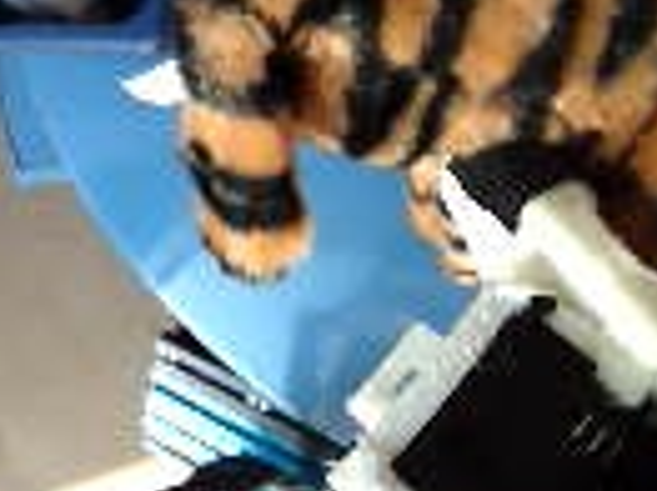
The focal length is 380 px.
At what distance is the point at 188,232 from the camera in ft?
0.905

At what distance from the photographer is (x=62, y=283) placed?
133.0 centimetres

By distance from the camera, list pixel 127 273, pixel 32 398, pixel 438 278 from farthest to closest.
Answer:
pixel 32 398 > pixel 127 273 > pixel 438 278

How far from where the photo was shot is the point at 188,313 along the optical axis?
0.962 feet

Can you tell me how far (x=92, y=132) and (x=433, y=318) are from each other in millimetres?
295

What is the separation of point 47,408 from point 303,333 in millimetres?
2121

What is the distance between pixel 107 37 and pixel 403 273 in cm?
20.7

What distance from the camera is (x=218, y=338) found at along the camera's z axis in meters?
0.291

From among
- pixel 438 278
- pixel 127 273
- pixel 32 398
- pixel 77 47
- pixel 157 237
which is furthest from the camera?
pixel 32 398

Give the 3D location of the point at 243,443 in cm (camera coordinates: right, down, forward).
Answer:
(-8.5, 20.9, 36.2)

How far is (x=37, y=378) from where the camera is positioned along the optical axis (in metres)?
1.532

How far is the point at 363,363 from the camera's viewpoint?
0.267 metres

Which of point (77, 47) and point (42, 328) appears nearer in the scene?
point (77, 47)

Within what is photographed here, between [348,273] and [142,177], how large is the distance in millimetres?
171

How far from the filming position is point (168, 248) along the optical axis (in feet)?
0.931

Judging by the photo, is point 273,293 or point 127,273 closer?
point 273,293

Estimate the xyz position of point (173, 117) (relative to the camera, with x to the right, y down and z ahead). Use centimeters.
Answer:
(-10.6, -9.6, 25.7)

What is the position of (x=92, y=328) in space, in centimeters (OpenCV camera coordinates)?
(-95.5, 31.3, 133.8)

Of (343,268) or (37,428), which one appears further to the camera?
(37,428)

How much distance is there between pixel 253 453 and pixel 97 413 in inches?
61.94

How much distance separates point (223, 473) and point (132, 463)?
5.503ft

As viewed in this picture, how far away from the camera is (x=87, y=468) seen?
1.586 m

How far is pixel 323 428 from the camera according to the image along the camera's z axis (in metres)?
0.287
